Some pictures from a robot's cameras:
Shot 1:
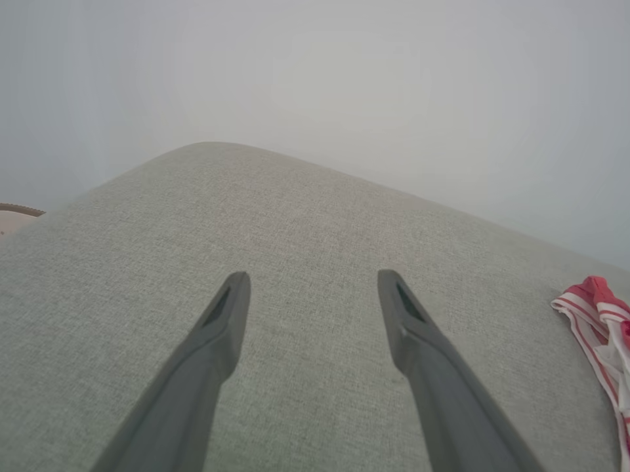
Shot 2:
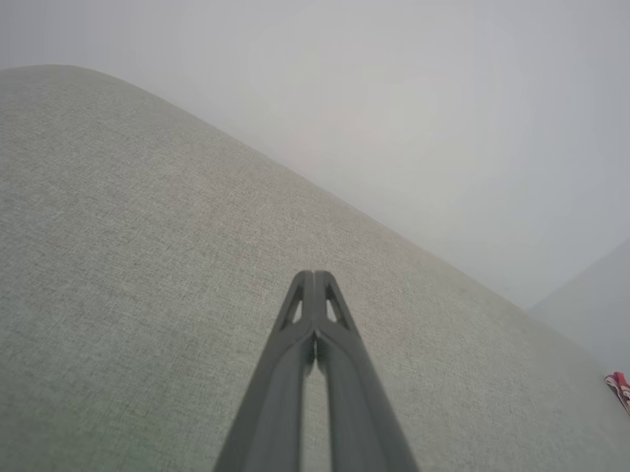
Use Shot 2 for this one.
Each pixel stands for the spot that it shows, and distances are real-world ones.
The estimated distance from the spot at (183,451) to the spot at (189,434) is 8 millimeters.
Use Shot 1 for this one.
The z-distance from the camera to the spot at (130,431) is 57 millimeters.
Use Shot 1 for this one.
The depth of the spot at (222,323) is 84 millimeters.
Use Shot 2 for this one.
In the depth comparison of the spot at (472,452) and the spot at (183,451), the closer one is the spot at (183,451).
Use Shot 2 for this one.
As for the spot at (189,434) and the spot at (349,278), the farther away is the spot at (349,278).
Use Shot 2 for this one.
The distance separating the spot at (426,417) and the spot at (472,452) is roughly 43 millimeters.
